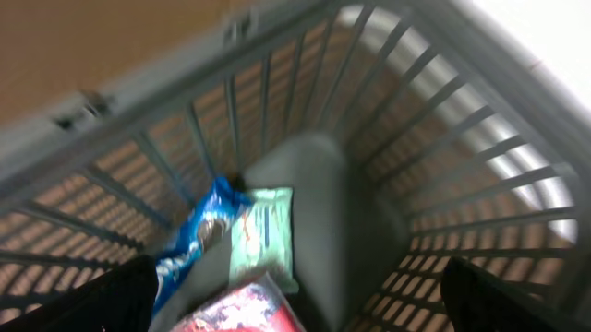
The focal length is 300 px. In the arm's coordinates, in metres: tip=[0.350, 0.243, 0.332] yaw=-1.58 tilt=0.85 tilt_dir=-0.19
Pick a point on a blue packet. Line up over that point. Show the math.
Blue packet: at (224, 203)
Going straight down, the gripper lands at: (250, 280)
Gap right in the picture ≈ -0.033 m
Gap up in the picture ≈ 0.086 m
Picture right, in the arm's axes = (cos(yaw), sin(yaw)) = (cos(-1.58), sin(-1.58)) = (-0.009, -1.000)
Picture up, in the arm's axes = (-sin(yaw), cos(yaw)) = (1.000, -0.009)
Move = gap right × picture right + gap up × picture up = -0.033 × (-0.009, -1.000) + 0.086 × (1.000, -0.009) = (0.086, 0.032) m
Goal = tip + move = (0.350, 0.243) + (0.086, 0.032) = (0.436, 0.275) m
Distance to move = √(0.086² + 0.032²) = 0.092 m
Lined up before moving (within 0.02 m)? 0.092 ≥ 0.02, so no
